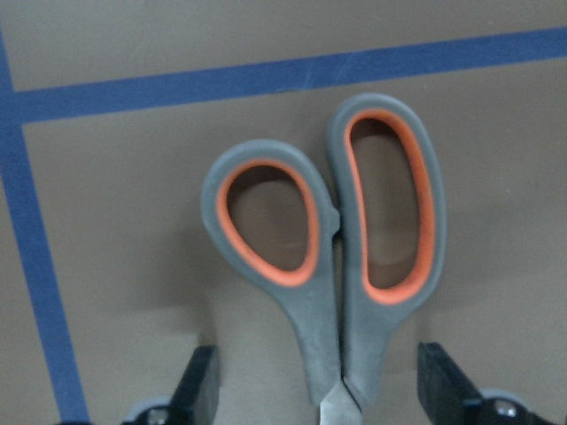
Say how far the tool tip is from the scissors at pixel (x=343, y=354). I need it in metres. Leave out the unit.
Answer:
0.022
